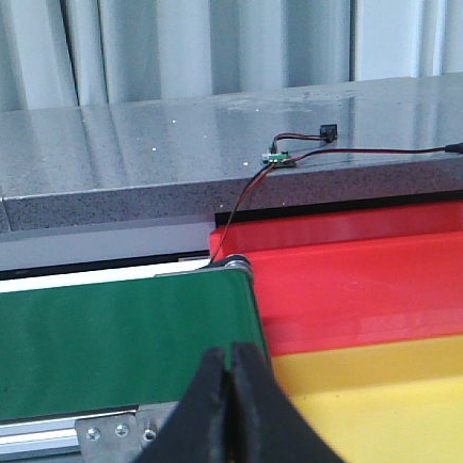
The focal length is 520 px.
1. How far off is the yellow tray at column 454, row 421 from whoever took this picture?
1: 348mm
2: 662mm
1: 348mm
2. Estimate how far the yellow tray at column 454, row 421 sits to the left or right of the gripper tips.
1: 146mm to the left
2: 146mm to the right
2: 146mm to the right
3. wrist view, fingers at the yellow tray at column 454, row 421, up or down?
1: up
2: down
2: down
